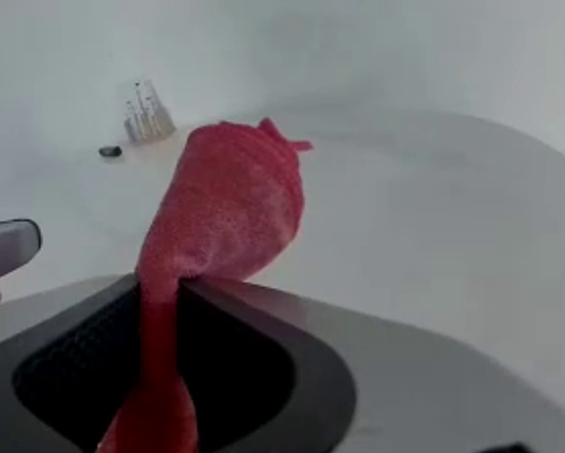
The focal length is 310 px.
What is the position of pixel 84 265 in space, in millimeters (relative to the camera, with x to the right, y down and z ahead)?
(-240, 63, 345)

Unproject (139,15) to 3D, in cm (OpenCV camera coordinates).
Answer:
(-25.2, -39.3, 43.8)

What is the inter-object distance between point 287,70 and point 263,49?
0.06 meters

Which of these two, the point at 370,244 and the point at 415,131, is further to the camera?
the point at 415,131

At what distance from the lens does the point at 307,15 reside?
433 mm

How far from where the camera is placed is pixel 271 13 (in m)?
0.43

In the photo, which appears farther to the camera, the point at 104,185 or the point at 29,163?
the point at 29,163

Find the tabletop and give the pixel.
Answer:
[478, 183]

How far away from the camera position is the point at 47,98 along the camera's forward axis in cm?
57.8

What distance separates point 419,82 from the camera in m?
0.49

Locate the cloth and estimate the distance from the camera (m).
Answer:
[222, 193], 0.114 m

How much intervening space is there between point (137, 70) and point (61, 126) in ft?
1.03

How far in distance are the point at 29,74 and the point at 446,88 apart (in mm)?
938

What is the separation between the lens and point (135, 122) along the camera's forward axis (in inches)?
23.20

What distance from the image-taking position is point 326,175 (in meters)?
0.37

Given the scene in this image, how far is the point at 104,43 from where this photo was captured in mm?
479

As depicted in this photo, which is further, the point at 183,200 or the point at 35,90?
the point at 35,90

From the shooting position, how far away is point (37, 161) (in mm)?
733

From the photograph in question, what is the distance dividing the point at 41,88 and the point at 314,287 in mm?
786
